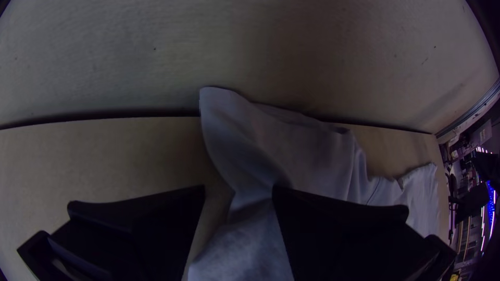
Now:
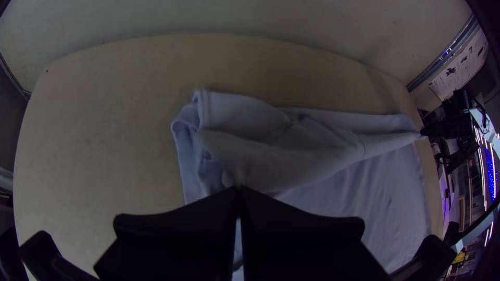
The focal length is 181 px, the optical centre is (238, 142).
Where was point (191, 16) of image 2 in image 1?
[144, 71]
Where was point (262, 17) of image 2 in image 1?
[314, 77]
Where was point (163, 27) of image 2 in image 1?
[96, 94]
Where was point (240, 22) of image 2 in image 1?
[264, 83]
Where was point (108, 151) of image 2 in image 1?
out of view
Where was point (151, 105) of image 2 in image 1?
out of view
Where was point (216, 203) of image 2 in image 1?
on the gripper
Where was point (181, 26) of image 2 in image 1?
[130, 92]
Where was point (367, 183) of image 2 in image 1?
out of view
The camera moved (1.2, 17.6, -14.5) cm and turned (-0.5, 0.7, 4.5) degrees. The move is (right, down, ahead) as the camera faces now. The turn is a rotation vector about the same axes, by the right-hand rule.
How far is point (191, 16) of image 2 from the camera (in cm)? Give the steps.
Same point in image 1: (144, 71)
Lens distortion: too large to triangulate
Depth ~ 25.1 cm
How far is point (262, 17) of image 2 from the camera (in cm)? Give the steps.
Same point in image 1: (314, 77)
Lens distortion: too large to triangulate
Depth ~ 28.0 cm
